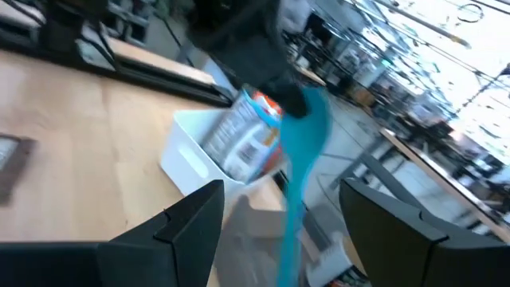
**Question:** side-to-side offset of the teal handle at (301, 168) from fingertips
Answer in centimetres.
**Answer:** right 1.8 cm

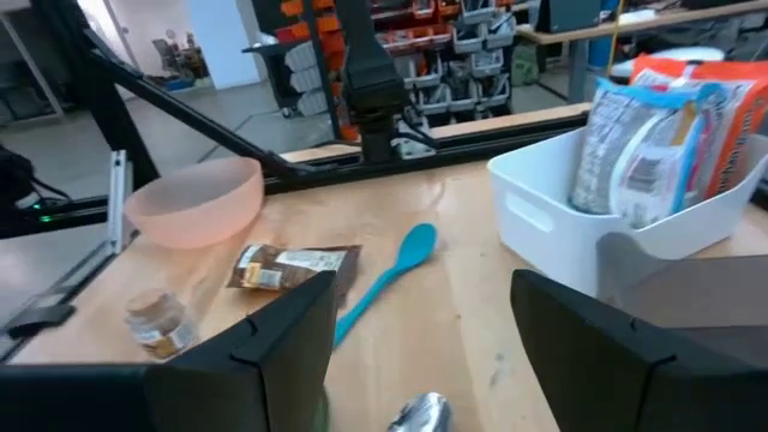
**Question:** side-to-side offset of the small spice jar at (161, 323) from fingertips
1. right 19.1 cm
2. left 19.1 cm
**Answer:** 2. left 19.1 cm

